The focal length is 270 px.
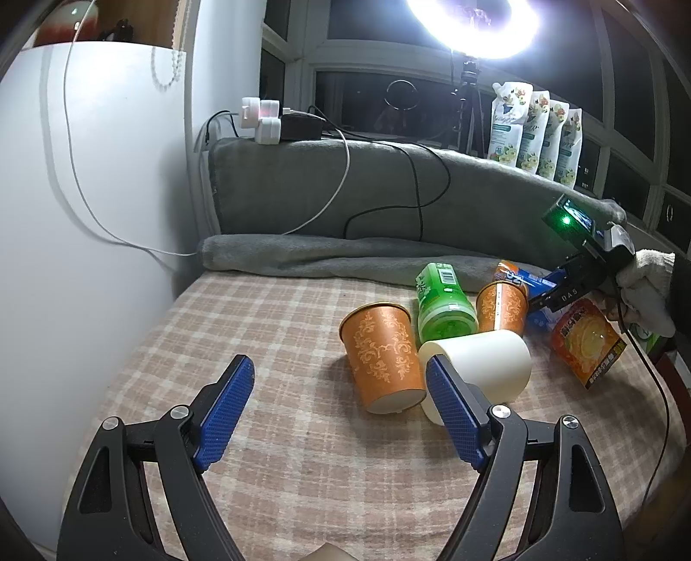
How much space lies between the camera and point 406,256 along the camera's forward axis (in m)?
0.38

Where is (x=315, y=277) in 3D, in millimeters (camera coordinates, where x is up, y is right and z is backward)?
(14, -36, -387)

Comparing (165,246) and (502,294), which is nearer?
(502,294)

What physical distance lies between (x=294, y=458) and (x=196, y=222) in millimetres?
424

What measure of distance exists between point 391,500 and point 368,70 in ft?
4.00

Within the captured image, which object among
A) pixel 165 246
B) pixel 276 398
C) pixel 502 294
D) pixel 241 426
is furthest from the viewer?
pixel 165 246

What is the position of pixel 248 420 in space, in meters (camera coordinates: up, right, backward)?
(-0.112, -0.077, -0.194)

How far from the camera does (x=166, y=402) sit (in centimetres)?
19.2

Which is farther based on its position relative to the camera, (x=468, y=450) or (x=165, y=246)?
(x=165, y=246)

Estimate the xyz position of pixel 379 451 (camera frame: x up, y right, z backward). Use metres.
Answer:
(-0.129, 0.031, -0.178)

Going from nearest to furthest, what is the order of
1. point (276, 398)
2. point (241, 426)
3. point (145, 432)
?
point (145, 432), point (241, 426), point (276, 398)

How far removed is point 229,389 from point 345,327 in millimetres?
156

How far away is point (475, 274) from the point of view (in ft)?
1.17

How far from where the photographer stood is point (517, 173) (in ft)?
1.04

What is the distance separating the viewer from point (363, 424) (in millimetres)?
200

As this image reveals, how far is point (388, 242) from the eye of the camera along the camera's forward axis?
38.7 cm

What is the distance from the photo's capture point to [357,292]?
36.0 centimetres

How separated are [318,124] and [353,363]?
340mm

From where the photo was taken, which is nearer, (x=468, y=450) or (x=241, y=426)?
(x=468, y=450)

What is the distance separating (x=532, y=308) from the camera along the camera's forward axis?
0.26 meters

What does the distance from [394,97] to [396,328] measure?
1.08m

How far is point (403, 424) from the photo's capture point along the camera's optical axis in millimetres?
201

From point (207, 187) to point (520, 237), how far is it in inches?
20.75
